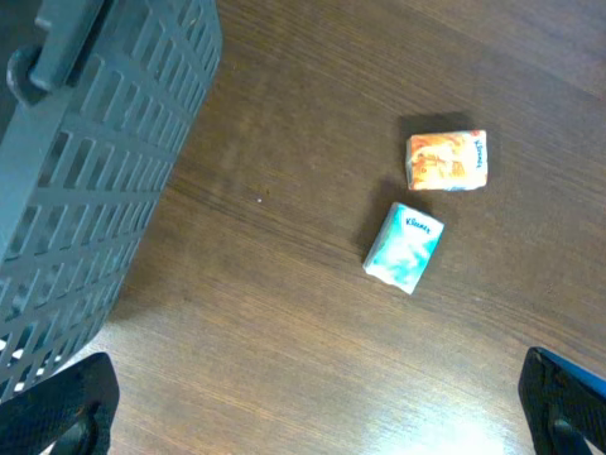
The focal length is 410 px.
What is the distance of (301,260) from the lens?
42.1cm

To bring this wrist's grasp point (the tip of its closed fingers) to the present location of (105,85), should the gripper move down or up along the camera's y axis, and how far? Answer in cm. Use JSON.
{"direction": "up", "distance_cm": 10.4}

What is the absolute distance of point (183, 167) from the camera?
0.42 meters

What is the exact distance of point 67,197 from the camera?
0.720 ft

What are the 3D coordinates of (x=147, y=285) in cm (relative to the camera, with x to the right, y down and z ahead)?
(-15.9, 5.9, 42.5)

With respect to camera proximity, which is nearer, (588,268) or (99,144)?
(99,144)

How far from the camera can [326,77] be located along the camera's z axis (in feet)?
1.37

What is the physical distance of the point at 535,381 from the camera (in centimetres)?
8.5

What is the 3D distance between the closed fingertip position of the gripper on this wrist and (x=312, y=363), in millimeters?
346

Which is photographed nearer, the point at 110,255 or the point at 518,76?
the point at 110,255

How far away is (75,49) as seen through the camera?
0.17 m

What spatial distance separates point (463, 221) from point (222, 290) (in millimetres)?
258

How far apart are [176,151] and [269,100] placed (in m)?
0.10

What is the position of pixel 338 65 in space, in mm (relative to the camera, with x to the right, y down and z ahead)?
(37, -165, 416)

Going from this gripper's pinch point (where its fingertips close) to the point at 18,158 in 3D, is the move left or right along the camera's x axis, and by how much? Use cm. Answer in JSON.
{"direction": "left", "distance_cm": 12.2}

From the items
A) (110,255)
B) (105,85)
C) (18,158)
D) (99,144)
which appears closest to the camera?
(18,158)

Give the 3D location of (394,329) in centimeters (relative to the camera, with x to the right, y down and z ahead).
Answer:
(9.5, 10.5, 42.1)

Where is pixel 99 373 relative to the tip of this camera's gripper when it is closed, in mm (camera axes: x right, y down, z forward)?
(-48, -2, -4)

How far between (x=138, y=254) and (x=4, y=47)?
23.9 cm

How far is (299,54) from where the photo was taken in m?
0.42

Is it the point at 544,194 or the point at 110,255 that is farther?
the point at 544,194

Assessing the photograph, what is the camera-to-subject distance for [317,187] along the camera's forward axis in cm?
41.9

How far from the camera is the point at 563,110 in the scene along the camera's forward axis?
41.2 centimetres

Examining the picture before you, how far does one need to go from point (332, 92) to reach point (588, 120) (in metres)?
0.27

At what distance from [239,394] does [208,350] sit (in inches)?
2.20

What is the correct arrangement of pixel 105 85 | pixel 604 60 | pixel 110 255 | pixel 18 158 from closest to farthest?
pixel 18 158, pixel 105 85, pixel 110 255, pixel 604 60
